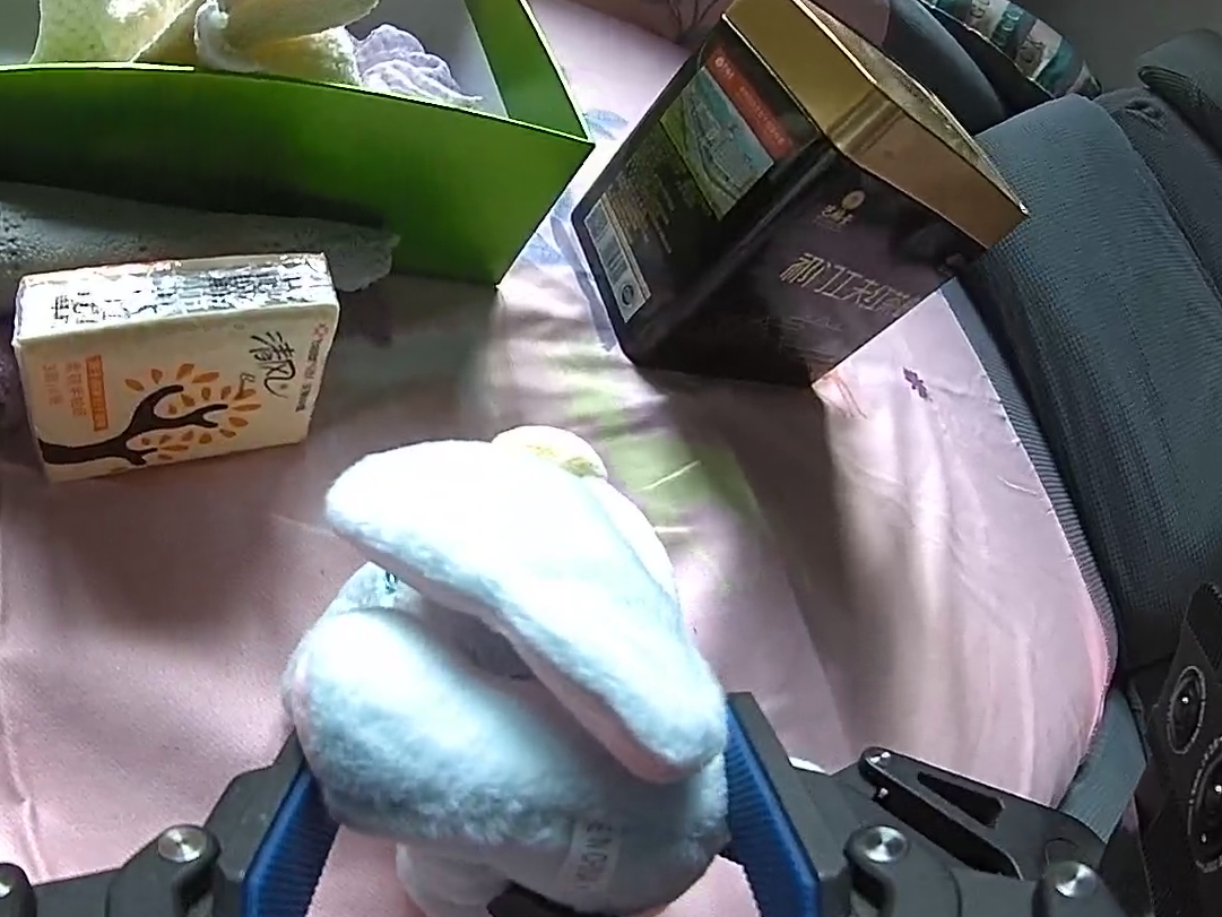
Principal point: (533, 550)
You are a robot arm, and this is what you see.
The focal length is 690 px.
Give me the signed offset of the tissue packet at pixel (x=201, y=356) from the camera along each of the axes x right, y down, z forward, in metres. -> (-0.073, -0.038, 0.134)
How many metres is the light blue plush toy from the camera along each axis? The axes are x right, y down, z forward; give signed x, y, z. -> (-0.005, 0.024, 0.100)
